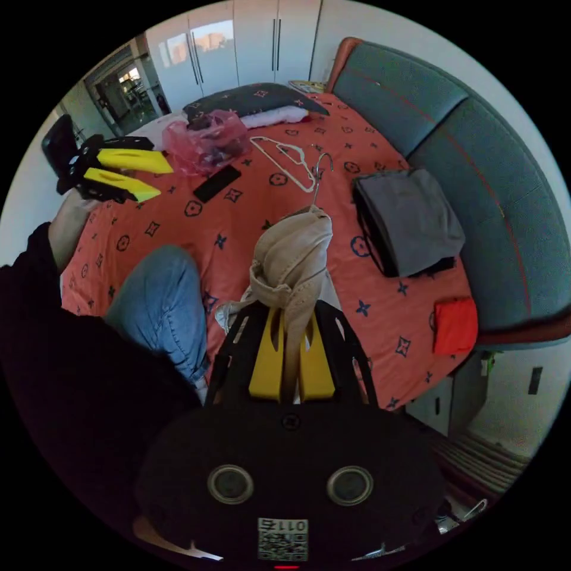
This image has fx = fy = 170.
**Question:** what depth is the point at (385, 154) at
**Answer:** 57.1 cm

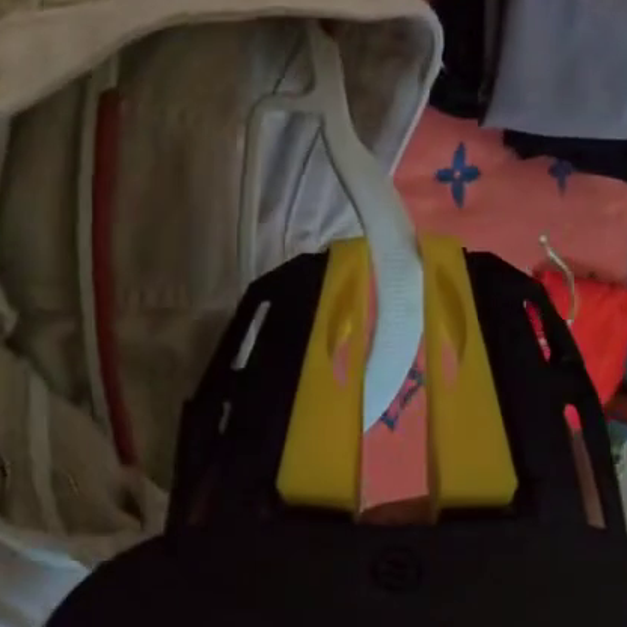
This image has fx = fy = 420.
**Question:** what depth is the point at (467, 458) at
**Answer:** 6.5 cm

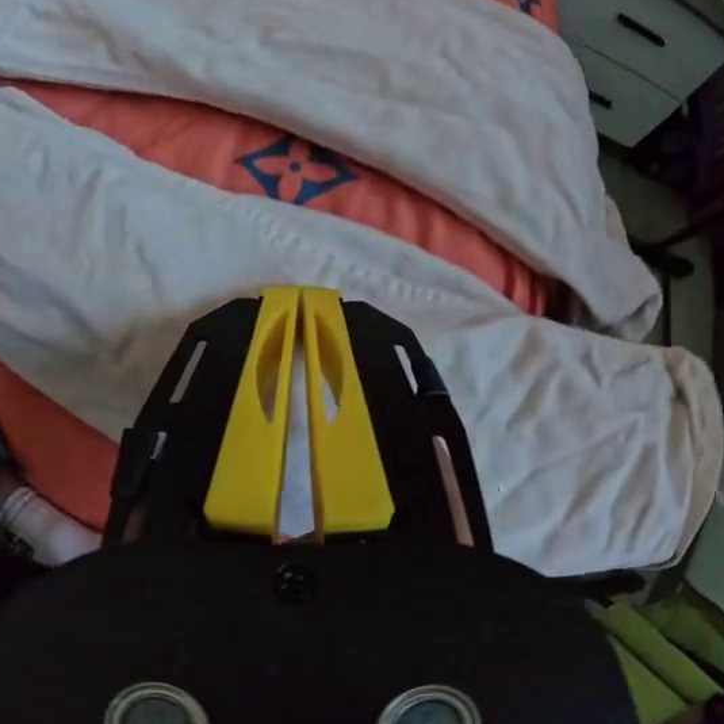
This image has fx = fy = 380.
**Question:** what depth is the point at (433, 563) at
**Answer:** 5.6 cm

